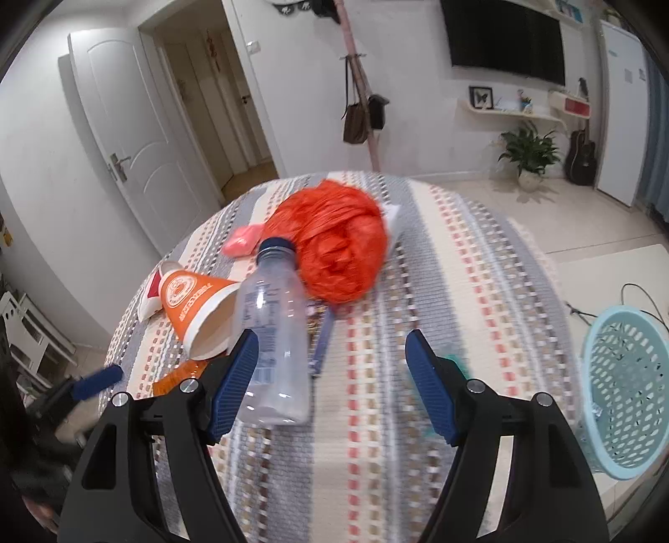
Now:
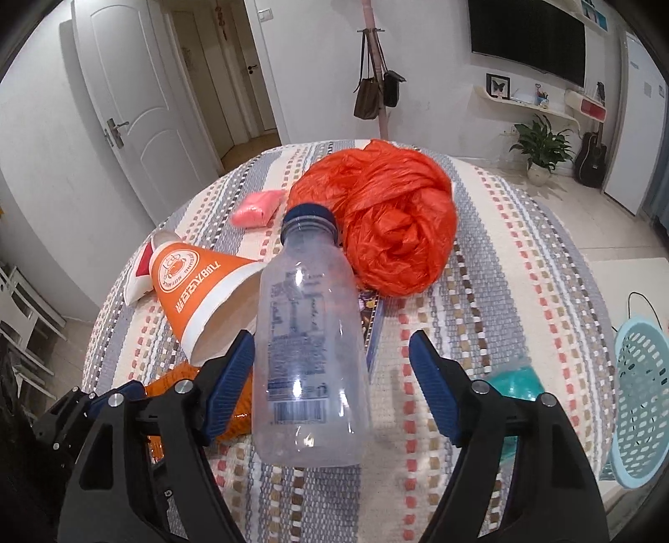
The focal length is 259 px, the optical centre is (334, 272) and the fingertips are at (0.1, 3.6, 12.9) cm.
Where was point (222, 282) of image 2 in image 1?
[212, 298]
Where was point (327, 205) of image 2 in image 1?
[288, 237]
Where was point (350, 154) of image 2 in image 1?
[305, 194]
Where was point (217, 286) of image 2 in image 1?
[208, 301]
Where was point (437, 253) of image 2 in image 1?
[366, 267]
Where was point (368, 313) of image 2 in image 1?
[318, 316]
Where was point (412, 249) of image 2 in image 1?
[345, 265]
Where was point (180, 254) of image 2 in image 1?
[182, 279]
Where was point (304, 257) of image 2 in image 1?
[268, 277]
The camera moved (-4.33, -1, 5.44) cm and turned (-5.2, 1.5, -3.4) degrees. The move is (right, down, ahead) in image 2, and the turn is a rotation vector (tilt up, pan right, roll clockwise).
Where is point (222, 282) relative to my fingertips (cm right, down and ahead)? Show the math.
In image 1: (212, 298)
Lens distortion: too large to triangulate
Depth by eye: about 16.1 cm
Right of the camera: about -7.5 cm
Down from the camera: about 0.7 cm
Offset = (right, down, depth) - fingertips = (-7.5, 0.7, 16.1) - (0.1, 3.6, 12.9) = (-7.6, -2.9, 3.2) cm
If I closed now, would that point be between the fingertips? no
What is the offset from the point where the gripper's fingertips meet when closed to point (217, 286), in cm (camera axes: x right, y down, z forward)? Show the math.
In image 1: (208, 301)
Lens distortion: too large to triangulate
Depth by eye: about 15.9 cm
Right of the camera: about -7.8 cm
Down from the camera: about 1.0 cm
Offset = (right, down, depth) - fingertips = (-7.8, 1.0, 15.9) - (0.1, 3.6, 12.9) = (-7.9, -2.6, 3.0) cm
If I closed now, would that point be between the fingertips? no
